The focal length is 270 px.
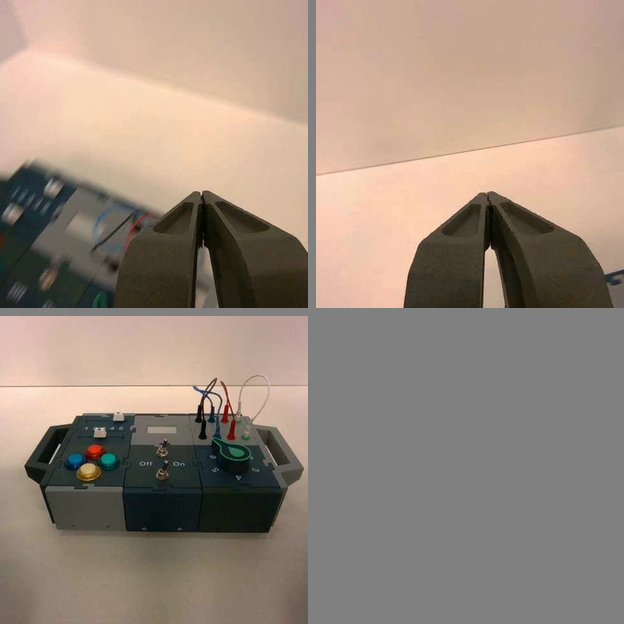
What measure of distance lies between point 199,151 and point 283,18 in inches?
11.43

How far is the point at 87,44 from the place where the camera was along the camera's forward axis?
2.438 feet

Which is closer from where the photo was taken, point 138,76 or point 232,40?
point 232,40

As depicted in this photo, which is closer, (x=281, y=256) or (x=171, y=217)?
(x=281, y=256)

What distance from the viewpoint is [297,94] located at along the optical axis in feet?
1.761

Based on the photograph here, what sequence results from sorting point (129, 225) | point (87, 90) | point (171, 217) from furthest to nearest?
point (87, 90)
point (129, 225)
point (171, 217)

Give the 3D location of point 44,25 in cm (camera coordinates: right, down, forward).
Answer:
(-29.3, -35.0, 77.5)

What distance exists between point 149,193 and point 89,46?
1.500ft

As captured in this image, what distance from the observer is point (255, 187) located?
48.9 centimetres

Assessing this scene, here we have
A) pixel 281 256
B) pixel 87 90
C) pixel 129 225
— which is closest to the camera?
pixel 281 256

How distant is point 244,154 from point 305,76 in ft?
0.646

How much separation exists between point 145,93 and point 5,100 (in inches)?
13.76

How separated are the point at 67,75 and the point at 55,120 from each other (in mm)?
185

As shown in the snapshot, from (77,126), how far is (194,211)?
57.2 centimetres

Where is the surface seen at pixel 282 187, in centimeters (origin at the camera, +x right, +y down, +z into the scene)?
(23.7, 6.3, 48.1)

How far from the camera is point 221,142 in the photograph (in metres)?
0.568

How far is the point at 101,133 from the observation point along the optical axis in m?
0.620

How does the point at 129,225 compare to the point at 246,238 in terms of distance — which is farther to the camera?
the point at 129,225

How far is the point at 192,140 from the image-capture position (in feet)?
1.907

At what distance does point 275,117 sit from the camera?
0.603 metres

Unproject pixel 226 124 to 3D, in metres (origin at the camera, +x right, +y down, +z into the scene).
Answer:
(0.164, -0.068, 0.603)

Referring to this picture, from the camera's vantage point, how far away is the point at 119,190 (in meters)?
0.517

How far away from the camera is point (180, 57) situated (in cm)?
62.2
